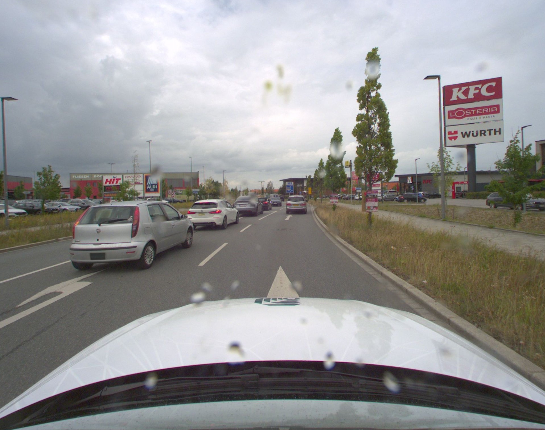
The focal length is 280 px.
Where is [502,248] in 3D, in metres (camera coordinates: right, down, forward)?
(4.99, 0.71, 6.04)

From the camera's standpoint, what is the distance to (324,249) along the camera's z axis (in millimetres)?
7918

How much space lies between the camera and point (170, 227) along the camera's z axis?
7.06 m

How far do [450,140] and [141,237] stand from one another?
2122 inches

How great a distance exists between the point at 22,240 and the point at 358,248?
1289 cm

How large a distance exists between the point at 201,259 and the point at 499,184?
613 inches

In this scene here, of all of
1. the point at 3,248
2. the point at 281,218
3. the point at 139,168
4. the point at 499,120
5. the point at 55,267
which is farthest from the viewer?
the point at 499,120

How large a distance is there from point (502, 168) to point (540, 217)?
17.9 ft

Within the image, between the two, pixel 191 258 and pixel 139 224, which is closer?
pixel 139 224

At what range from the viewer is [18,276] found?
19.4 ft

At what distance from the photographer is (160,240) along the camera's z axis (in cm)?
662

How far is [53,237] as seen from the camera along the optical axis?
1191cm

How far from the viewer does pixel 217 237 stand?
10.7 m

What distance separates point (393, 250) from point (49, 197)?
30318 millimetres

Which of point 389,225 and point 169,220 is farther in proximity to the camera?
point 389,225

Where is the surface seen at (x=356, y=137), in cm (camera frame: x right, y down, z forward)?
(343, -316, 1107)

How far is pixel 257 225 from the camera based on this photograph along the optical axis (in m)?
14.8

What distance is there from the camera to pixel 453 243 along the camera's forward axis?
7.26 metres

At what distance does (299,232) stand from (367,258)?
5.43 m

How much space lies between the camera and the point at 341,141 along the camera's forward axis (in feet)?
71.0

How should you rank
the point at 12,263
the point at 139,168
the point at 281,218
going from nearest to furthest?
the point at 12,263 < the point at 281,218 < the point at 139,168

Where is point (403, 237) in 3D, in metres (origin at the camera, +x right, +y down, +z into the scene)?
(4.13, 0.70, 8.78)

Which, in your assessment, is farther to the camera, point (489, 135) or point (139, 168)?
point (489, 135)
